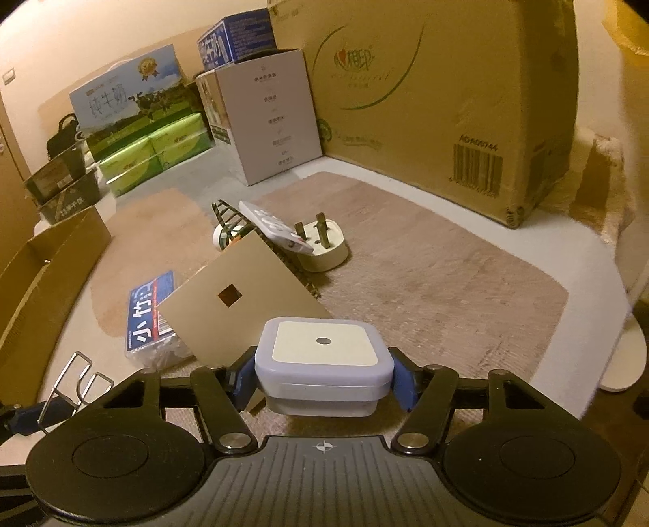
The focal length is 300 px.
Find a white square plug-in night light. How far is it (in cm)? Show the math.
Pixel: (325, 360)
Endpoints: (255, 363), (392, 371)
Apparent size = √((392 - 255)² + (371 - 363)²) = 137 px
Real size ≈ 5.1 cm
Depth = focal length · real size / apparent size = 300 · 5.1 / 137 = 11.2 cm
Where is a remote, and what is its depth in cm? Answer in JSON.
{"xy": [274, 226], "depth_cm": 23.1}
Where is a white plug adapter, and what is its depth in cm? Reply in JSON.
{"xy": [325, 245], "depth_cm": 25.1}
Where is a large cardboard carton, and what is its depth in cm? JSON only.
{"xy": [445, 101], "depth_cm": 23.4}
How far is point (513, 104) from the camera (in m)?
0.181
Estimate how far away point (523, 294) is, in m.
0.199
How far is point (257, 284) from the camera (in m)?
0.198
